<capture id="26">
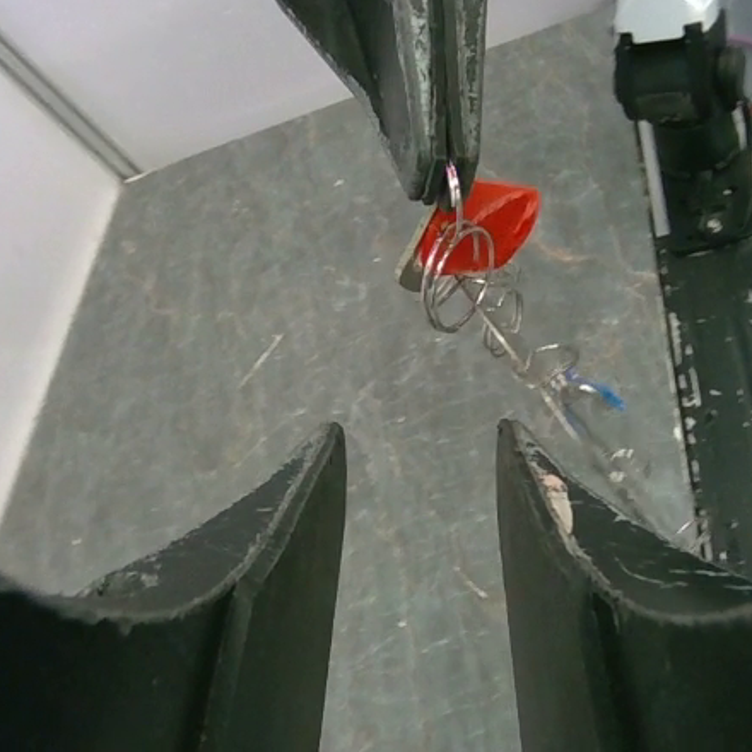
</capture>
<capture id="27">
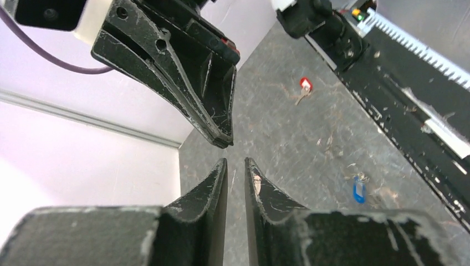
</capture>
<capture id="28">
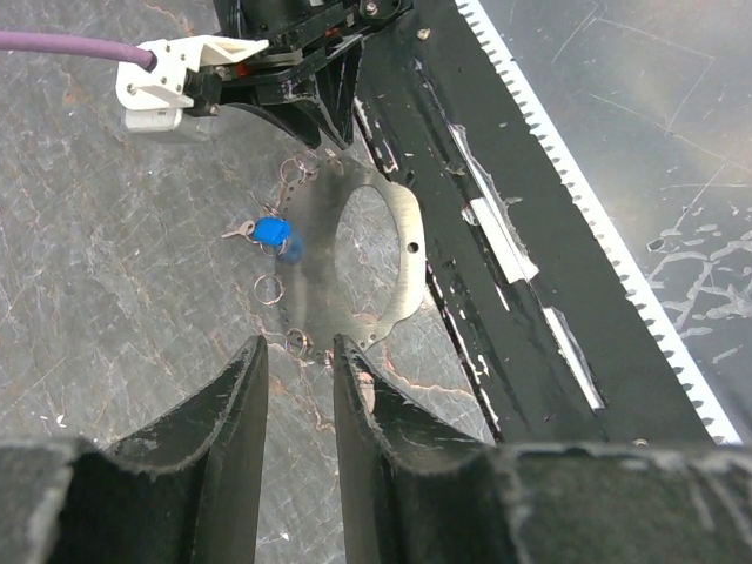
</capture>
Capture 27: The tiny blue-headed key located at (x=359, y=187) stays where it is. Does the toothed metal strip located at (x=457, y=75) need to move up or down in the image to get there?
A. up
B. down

B. down

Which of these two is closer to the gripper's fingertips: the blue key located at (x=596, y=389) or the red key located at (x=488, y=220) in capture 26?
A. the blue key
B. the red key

B. the red key

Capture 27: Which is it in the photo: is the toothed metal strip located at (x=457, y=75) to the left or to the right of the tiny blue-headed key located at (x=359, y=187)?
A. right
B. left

A. right

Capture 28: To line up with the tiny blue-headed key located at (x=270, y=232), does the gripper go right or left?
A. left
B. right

A. left

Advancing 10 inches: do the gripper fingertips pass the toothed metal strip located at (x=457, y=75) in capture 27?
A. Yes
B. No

A. Yes

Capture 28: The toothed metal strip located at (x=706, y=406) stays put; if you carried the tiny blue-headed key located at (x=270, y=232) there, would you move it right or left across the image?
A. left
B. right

B. right

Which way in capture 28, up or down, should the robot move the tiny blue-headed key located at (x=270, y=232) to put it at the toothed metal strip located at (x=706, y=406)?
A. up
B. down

B. down

